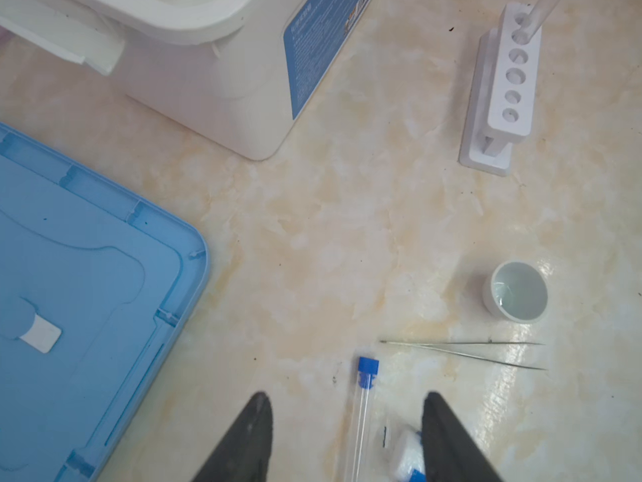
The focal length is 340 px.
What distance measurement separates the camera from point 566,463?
0.247m

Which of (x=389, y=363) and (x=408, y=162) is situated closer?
(x=389, y=363)

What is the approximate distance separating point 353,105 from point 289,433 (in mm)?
280

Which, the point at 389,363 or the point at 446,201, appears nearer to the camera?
the point at 389,363

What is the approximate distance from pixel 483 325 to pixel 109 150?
37.4cm

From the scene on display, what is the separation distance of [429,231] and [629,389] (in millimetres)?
193

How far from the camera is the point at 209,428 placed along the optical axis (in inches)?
10.51

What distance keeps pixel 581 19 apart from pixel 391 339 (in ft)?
1.325

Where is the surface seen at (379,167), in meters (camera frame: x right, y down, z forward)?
(0.057, -0.067, 0.316)

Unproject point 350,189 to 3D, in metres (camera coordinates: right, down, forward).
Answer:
(0.029, -0.046, 0.311)

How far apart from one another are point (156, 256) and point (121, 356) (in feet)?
0.250

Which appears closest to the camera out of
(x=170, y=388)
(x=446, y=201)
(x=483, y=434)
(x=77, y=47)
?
(x=77, y=47)

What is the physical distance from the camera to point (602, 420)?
25.2 centimetres

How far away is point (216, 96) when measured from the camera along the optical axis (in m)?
0.222

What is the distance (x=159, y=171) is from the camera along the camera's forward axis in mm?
325

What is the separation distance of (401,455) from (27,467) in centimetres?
26.4

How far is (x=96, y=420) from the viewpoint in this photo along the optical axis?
0.267 m

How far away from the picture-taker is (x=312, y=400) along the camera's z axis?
0.268 meters

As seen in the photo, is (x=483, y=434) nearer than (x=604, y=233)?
Yes

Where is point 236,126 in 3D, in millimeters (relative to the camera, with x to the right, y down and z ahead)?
(-65, -84, 262)

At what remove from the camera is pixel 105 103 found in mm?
347

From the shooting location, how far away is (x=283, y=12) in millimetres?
202

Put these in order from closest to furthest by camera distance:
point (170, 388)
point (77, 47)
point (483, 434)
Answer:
point (77, 47)
point (483, 434)
point (170, 388)
